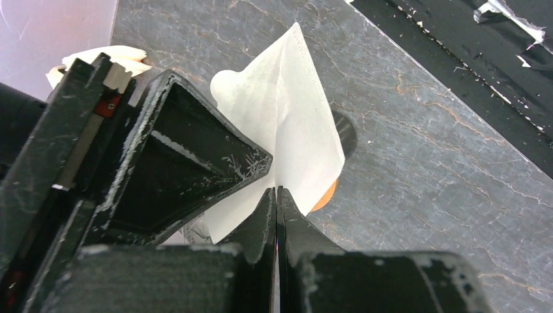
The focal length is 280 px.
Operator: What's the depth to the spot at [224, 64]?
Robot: Roughly 510 mm.
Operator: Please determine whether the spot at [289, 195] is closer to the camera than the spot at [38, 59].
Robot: Yes.
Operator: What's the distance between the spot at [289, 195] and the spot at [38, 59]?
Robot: Roughly 749 mm.
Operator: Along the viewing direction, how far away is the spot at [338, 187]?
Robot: Roughly 492 mm.
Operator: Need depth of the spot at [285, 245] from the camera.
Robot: Roughly 76 mm.
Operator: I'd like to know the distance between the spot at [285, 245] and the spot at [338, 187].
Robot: Roughly 428 mm.
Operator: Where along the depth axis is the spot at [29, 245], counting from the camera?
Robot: Roughly 81 mm.
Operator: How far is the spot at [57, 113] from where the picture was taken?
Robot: Roughly 84 mm.
